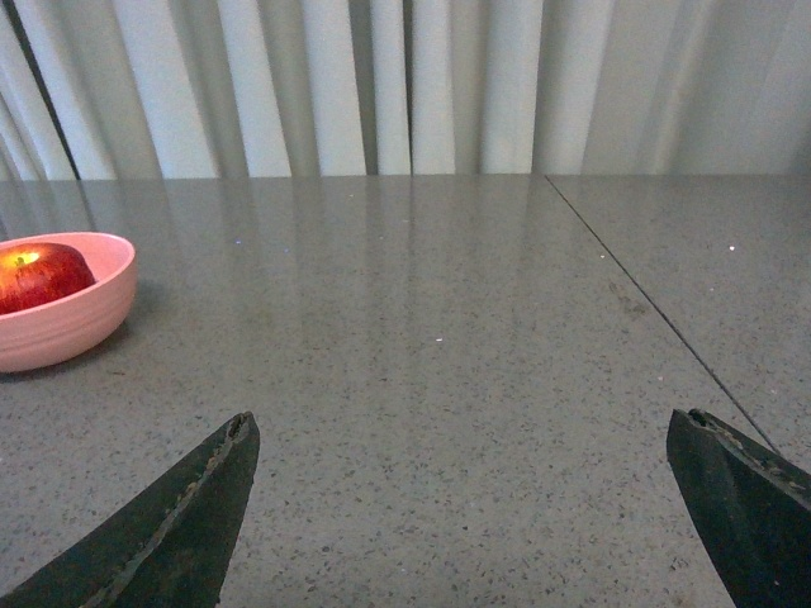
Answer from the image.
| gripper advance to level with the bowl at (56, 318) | 6.6 inches |
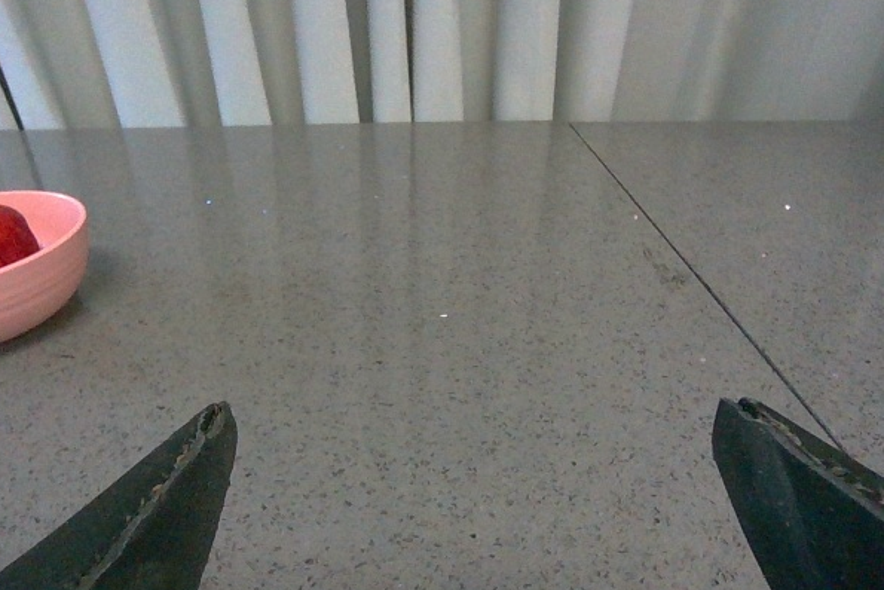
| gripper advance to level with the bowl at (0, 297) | 6.7 inches |
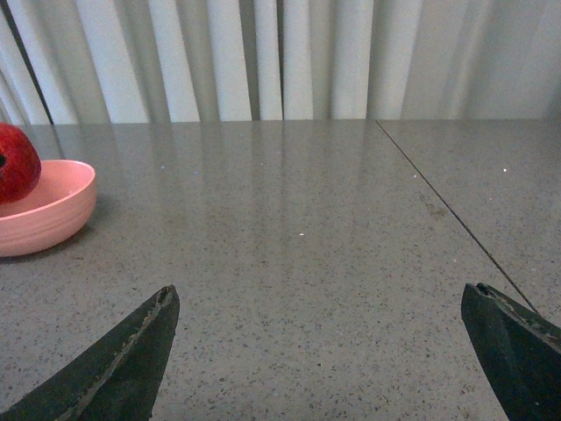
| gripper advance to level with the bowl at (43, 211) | 6.8 inches |
